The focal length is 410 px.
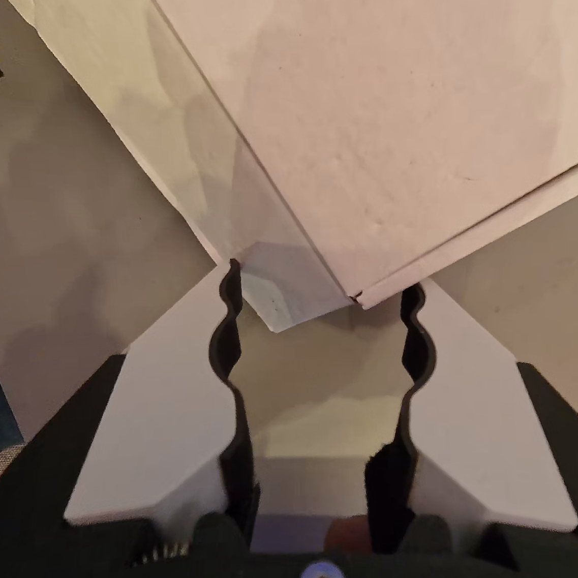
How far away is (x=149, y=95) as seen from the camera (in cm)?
13.4

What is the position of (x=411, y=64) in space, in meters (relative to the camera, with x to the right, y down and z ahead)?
(0.031, -0.055, 0.102)

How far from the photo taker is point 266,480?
0.211 meters

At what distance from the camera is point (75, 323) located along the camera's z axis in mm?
216

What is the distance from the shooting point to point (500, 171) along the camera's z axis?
10.2 centimetres

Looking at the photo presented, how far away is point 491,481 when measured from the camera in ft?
0.204

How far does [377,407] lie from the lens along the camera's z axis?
0.185m

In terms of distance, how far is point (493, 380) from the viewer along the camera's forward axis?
0.082 meters

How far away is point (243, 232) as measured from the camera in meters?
0.141

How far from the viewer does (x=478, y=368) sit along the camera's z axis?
8.5cm

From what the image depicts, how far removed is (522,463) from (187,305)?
8.4 cm

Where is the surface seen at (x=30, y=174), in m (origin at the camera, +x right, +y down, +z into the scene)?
(-0.116, -0.051, 0.201)

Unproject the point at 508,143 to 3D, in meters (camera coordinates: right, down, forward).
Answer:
(0.056, -0.036, 0.100)
